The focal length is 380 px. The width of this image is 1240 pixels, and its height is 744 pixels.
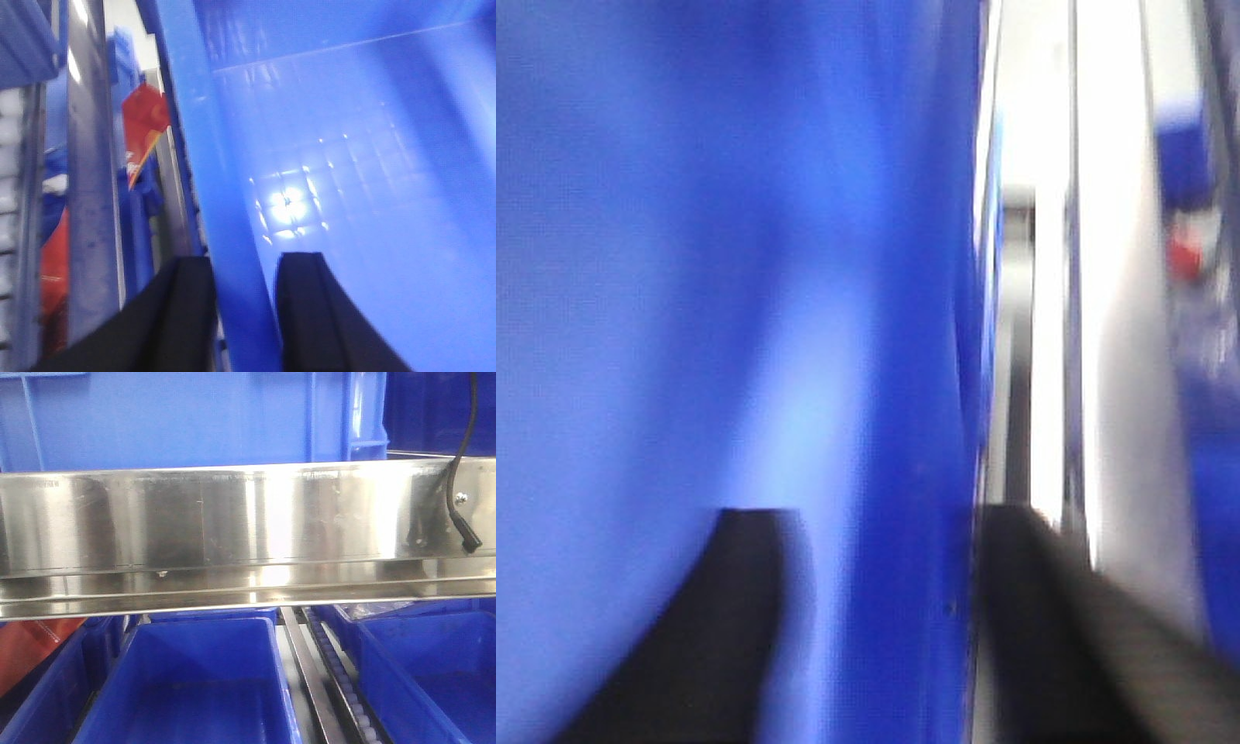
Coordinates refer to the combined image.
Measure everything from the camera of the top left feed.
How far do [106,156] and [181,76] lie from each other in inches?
7.35

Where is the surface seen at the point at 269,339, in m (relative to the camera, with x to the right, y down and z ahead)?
(0.009, 0.052, 0.116)

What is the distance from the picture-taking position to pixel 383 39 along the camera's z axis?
0.335 meters

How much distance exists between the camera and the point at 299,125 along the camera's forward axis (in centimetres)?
31.5

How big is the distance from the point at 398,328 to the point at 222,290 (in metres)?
0.196

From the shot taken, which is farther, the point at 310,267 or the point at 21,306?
the point at 21,306

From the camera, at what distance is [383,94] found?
327 millimetres

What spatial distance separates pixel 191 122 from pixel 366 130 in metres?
0.189

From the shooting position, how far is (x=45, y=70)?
0.368 meters

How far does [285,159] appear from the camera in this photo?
30.4 cm

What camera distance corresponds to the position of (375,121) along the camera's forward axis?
31.4 centimetres

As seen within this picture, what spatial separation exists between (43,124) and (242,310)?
0.331 metres

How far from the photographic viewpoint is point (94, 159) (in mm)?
336

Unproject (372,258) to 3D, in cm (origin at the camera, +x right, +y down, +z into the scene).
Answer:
(9.4, 6.3, 27.2)

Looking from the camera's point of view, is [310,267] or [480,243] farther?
[480,243]

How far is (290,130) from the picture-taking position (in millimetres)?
314

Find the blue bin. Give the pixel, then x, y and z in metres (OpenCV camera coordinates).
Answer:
(348, 179), at (0.085, 0.008, 0.295)
